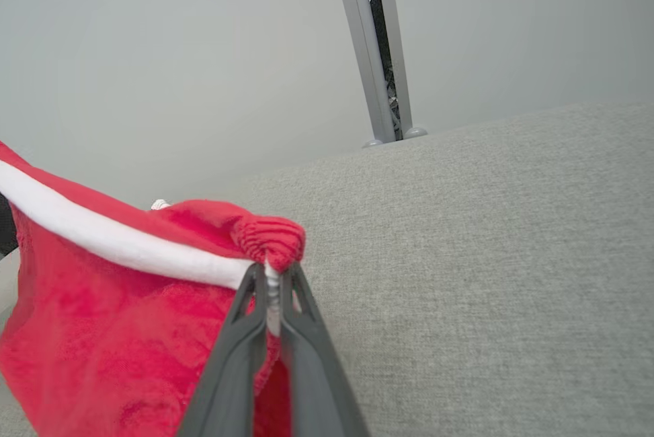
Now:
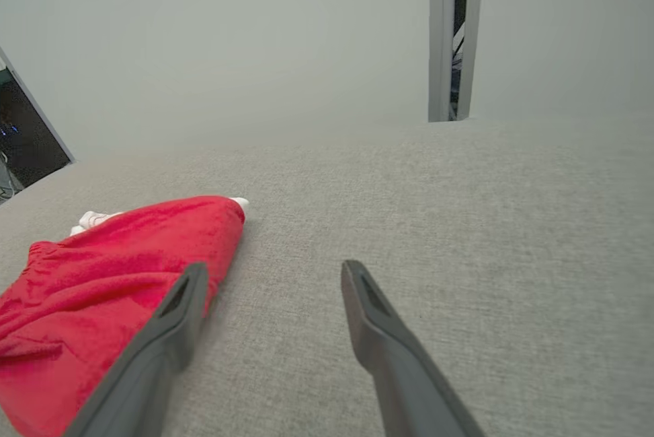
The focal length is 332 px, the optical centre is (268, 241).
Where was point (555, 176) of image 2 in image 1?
[467, 202]
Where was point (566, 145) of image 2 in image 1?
[480, 163]
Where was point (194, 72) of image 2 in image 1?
[144, 127]
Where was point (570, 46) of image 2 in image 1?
[495, 46]
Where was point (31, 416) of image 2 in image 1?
out of view
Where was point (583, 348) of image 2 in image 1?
[487, 412]
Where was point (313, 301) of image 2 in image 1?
hidden
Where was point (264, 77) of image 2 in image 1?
[211, 122]
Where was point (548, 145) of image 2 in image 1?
[464, 164]
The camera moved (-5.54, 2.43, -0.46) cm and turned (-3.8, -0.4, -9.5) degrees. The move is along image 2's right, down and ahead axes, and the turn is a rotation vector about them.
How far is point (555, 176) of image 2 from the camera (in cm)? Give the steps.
In image 1: (467, 202)
Lens distortion: too large to triangulate
Depth ≈ 20.7 cm
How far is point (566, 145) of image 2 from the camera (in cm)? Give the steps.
In image 1: (480, 163)
Lens distortion: too large to triangulate
Depth ≈ 23.4 cm
